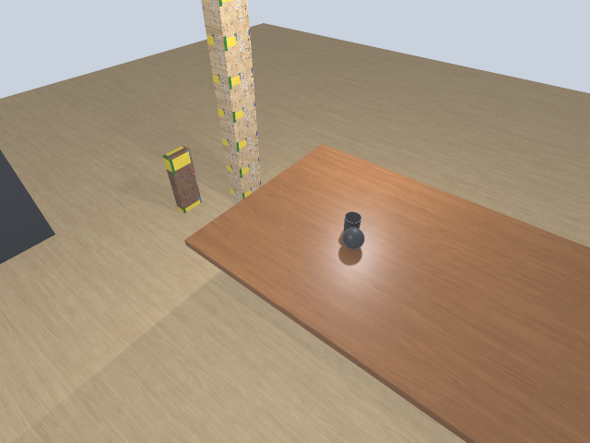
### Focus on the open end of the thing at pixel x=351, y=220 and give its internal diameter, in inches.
Around 2.2 in.

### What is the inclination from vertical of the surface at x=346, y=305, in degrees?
Around 90 degrees.

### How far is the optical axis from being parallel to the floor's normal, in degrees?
Around 48 degrees.

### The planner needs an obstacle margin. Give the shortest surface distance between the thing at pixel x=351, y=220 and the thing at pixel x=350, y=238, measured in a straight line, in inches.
Around 0.4 in.

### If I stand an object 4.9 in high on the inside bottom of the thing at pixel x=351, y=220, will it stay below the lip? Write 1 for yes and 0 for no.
0

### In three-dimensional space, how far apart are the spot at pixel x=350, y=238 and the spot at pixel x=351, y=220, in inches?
Around 5.1 in.

